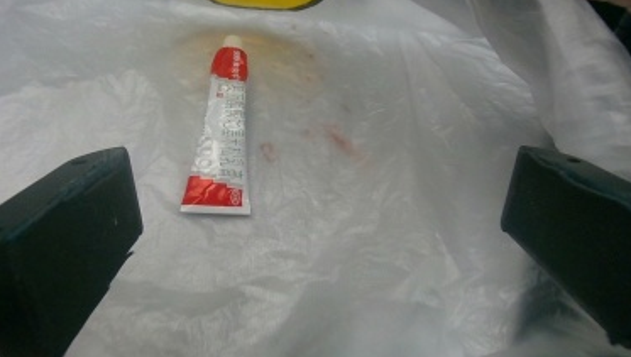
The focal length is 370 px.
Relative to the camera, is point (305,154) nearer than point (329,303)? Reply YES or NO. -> NO
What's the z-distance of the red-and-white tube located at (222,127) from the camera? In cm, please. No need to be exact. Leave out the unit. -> 20
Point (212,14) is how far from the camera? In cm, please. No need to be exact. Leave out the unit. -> 28
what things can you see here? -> a small tube with a cap, a crinkly plastic sheet, two dark gripper fingers and part of something yellow at the top.
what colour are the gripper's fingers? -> black or very dark
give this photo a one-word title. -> tube
